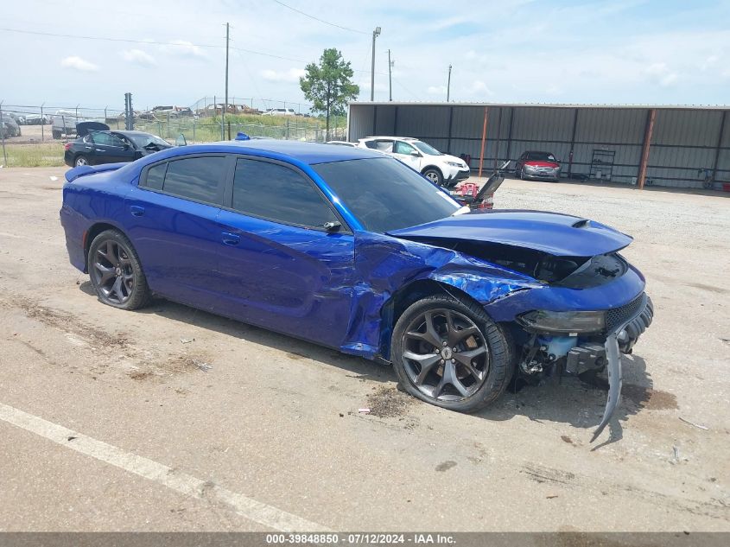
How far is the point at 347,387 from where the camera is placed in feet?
13.1

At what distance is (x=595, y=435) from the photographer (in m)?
3.27

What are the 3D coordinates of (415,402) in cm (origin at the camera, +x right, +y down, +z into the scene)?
(33, 84, 379)

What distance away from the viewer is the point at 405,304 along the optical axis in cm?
386

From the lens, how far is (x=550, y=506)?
277 cm

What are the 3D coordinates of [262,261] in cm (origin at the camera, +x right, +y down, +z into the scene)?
(-75, -9, 424)

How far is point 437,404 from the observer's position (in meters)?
3.71

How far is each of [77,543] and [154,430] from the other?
0.93m

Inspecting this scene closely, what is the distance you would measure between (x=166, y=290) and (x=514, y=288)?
3079 millimetres

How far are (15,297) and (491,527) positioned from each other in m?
5.24

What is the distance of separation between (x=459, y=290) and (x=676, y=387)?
1.89 m

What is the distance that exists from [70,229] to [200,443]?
3446 mm

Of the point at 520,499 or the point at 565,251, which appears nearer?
the point at 520,499

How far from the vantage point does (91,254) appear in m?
5.53

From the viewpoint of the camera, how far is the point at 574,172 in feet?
98.4

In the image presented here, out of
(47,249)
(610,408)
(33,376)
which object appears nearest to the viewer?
(610,408)

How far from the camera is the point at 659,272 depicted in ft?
25.6

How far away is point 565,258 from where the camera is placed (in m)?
3.53

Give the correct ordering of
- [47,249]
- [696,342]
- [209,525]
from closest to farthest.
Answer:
[209,525] → [696,342] → [47,249]

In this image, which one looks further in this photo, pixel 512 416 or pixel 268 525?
pixel 512 416

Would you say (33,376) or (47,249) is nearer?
(33,376)

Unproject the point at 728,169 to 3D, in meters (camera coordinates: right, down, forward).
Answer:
(16.73, -4.77, 26.69)

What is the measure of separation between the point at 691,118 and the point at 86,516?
102ft
